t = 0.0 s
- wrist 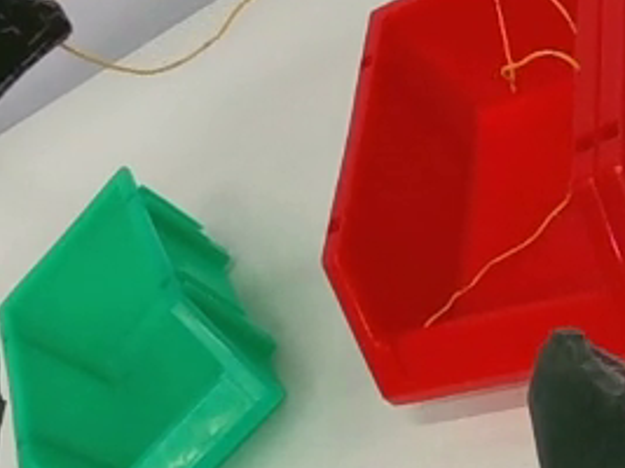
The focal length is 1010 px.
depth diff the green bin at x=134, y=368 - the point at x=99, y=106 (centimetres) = -26.4
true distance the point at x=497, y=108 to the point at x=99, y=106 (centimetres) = 46.4
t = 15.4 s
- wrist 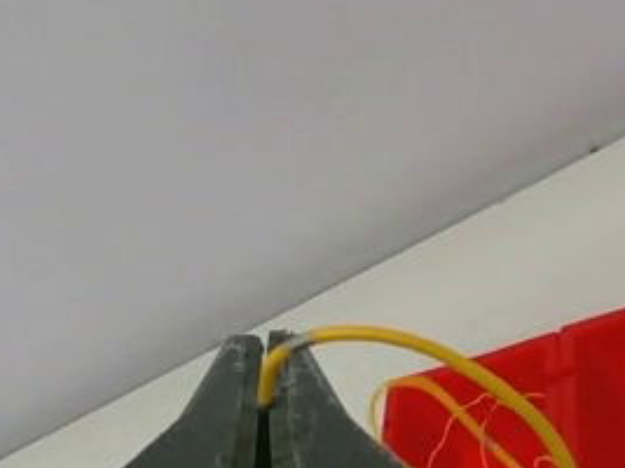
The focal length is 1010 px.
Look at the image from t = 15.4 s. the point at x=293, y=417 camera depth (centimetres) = 10.8
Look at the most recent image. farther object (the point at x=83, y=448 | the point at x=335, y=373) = point at x=83, y=448
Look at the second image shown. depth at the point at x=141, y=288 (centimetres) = 93.8
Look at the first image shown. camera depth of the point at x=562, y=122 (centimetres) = 47.0
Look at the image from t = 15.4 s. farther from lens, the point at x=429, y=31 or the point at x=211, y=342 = point at x=211, y=342
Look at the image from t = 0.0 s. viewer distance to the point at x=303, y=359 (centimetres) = 51.0
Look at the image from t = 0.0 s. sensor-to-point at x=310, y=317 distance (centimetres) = 52.4
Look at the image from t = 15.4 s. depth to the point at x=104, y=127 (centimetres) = 82.7
